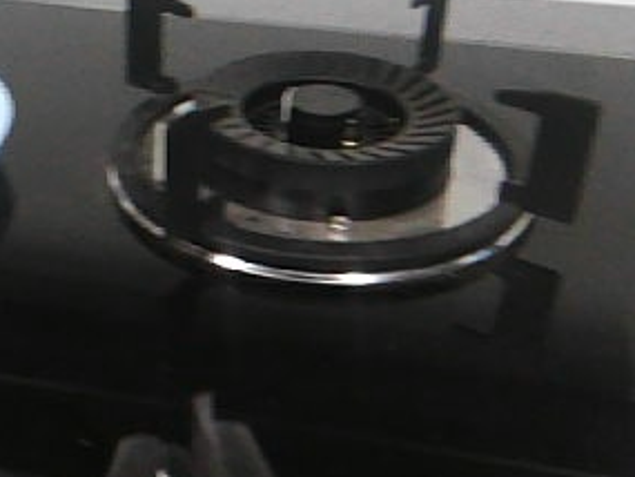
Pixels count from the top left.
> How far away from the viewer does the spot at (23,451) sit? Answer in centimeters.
31.2 cm
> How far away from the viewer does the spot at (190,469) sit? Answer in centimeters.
10.4 cm
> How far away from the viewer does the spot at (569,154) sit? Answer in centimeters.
41.2 cm
